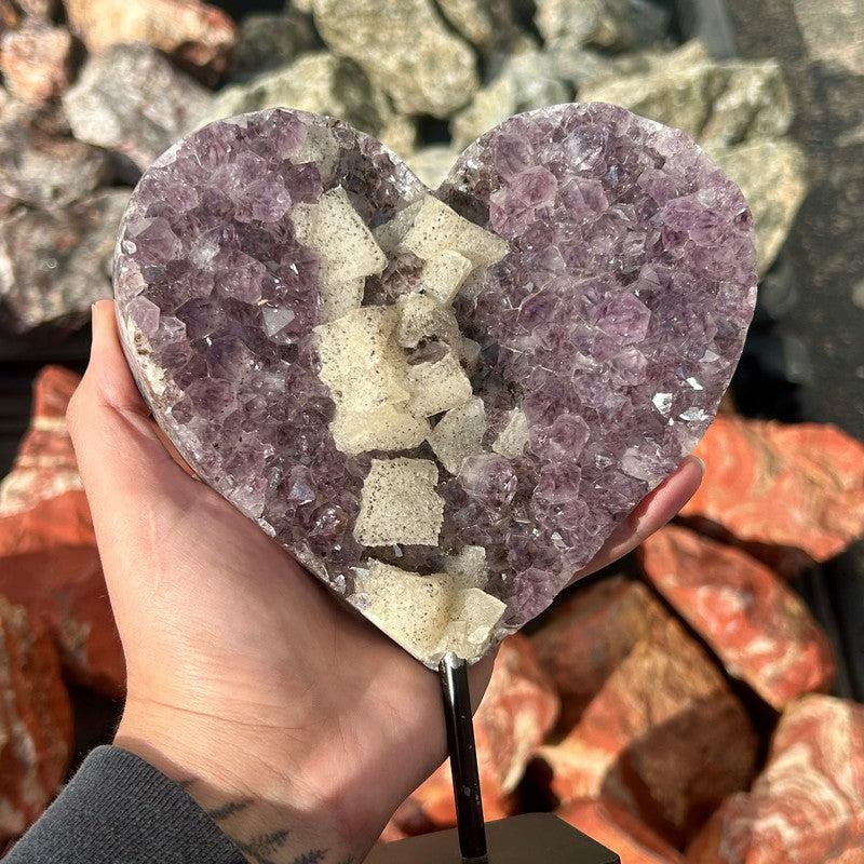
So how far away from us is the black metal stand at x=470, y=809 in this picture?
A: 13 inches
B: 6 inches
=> A
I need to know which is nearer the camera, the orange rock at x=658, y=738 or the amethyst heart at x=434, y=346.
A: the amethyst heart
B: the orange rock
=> A
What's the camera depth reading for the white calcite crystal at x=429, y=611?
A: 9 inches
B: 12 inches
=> B
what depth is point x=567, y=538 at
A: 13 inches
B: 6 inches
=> A
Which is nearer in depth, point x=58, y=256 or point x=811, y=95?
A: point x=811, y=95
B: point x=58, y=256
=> B
